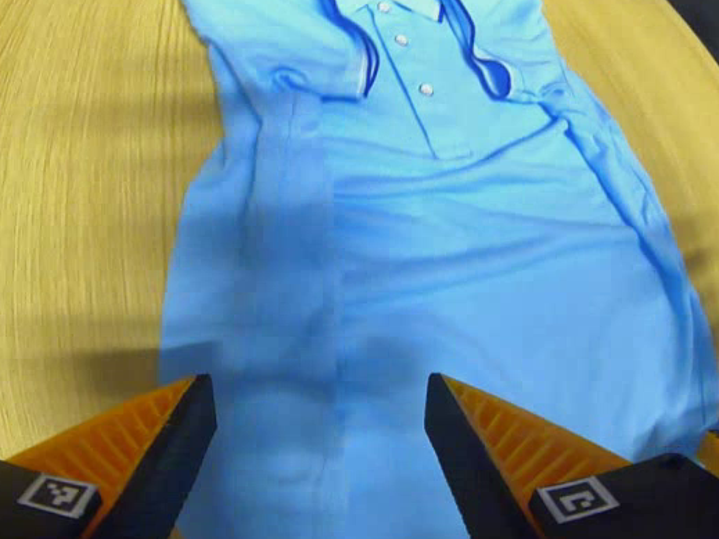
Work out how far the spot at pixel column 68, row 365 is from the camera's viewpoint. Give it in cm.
About 16.9 cm.
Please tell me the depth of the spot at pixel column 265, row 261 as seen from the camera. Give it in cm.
About 20.0 cm.
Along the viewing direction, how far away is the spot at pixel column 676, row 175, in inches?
About 11.9 in.
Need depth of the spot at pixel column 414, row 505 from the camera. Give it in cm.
About 19.0 cm.
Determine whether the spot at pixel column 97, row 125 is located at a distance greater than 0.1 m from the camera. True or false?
True.
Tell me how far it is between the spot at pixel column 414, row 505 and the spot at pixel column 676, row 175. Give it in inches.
About 13.4 in.
